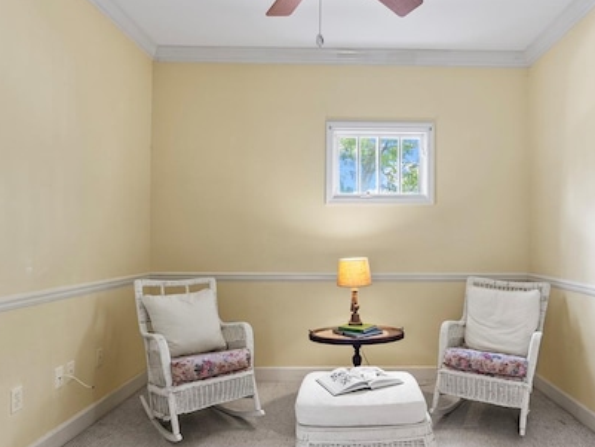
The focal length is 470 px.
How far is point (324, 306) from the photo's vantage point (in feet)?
12.6

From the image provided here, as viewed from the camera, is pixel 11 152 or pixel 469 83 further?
pixel 469 83

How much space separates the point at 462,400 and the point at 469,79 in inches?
100.0

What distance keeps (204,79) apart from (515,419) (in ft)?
11.3

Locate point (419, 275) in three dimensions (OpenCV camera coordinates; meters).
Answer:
(1.01, 0.43, 3.77)

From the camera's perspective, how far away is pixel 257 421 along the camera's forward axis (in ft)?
9.91

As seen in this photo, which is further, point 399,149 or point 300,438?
point 399,149

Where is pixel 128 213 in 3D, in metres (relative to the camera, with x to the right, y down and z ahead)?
(-1.22, -0.07, 3.61)

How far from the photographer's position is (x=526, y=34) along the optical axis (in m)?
3.43

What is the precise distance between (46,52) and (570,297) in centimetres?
348

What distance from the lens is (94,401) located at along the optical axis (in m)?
3.11

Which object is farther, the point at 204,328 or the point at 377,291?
the point at 377,291

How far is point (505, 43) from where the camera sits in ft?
11.8

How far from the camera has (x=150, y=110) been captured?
157 inches

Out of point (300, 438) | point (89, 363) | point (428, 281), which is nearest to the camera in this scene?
point (300, 438)

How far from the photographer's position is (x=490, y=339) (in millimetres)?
2993

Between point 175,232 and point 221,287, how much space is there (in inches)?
23.0

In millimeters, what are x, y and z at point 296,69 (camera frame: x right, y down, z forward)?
(4, -1259, 3909)

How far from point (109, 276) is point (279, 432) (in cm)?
154

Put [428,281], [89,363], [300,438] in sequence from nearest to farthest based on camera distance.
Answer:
[300,438], [89,363], [428,281]

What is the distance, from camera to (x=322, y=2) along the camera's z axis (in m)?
3.08

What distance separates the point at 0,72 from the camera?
7.75 feet

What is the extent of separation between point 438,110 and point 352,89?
2.40 ft
